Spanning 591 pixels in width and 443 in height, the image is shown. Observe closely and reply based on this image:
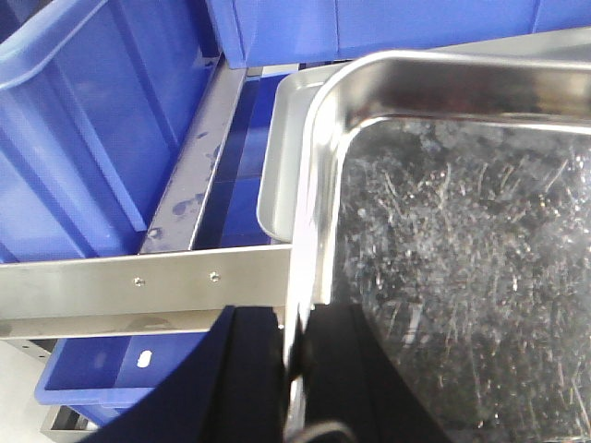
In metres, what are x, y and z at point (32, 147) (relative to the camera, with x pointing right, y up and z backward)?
(-0.151, 0.033, -0.275)

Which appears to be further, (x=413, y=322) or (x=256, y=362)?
(x=413, y=322)

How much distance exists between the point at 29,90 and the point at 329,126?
0.169 metres

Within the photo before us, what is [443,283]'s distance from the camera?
171 millimetres

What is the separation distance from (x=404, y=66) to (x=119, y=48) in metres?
0.242

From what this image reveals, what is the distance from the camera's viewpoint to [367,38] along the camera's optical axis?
1.550 ft

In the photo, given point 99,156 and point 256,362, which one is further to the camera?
point 99,156

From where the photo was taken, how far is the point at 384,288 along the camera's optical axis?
0.173 meters

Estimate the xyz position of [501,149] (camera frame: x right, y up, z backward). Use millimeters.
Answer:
(91, 22, -195)

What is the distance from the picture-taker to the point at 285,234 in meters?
0.340

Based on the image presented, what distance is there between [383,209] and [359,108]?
47mm

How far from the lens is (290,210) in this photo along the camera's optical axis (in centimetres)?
36.2

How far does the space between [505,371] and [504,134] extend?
97 mm

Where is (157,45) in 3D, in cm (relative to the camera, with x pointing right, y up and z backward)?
(-11.6, 14.1, -41.4)

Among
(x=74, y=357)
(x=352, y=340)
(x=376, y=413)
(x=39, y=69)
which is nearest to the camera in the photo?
(x=376, y=413)

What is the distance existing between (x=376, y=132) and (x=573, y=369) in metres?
0.114

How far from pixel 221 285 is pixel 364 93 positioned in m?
0.202

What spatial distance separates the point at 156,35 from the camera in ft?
1.356

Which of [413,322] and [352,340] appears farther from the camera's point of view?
[413,322]

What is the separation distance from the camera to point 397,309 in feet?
0.558

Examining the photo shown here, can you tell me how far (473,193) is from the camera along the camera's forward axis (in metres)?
0.187

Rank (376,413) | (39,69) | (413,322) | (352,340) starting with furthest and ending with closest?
(39,69) → (413,322) → (352,340) → (376,413)

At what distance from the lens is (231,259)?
13.02 inches
